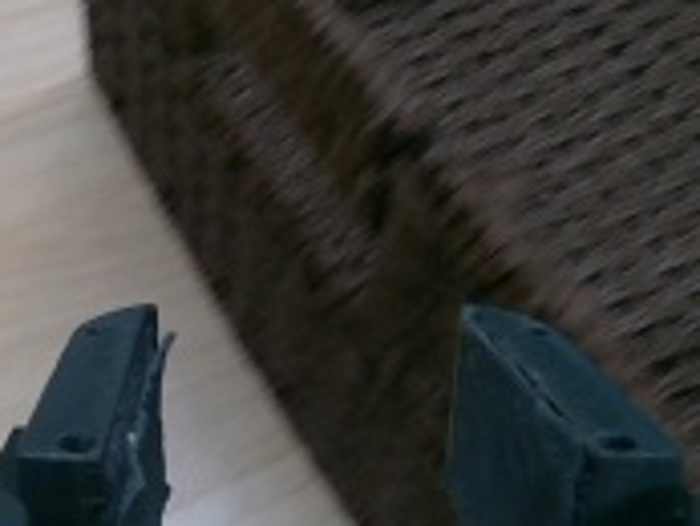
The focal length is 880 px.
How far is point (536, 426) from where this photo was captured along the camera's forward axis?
0.085 m

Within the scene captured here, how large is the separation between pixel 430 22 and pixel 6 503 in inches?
11.86

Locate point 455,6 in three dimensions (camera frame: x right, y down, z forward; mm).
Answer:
(38, -97, 350)

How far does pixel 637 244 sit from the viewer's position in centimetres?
29.5

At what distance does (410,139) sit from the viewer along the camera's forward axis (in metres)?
0.161

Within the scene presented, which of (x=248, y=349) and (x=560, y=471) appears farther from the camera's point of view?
(x=248, y=349)

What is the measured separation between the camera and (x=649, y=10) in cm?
36.8

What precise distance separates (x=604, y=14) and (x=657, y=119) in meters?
0.055

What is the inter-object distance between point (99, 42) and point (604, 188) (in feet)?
0.571

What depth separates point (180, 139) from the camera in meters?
0.250

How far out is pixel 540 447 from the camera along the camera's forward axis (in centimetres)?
8.3

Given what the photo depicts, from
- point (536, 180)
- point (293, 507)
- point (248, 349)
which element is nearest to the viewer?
point (293, 507)

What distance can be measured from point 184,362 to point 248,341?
20mm

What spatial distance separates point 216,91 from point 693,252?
0.166 meters

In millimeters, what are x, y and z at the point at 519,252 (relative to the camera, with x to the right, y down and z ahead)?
(25, -1, 139)

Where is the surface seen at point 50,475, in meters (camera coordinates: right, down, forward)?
(-0.025, 0.018, 0.070)

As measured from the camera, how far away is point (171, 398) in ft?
0.797

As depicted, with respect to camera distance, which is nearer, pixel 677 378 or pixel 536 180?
pixel 677 378

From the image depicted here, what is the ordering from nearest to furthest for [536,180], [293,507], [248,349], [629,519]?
[629,519]
[293,507]
[248,349]
[536,180]

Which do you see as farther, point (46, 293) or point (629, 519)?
point (46, 293)

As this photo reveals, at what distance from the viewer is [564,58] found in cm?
34.3

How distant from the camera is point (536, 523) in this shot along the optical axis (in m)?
0.083

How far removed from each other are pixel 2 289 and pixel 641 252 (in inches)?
7.85
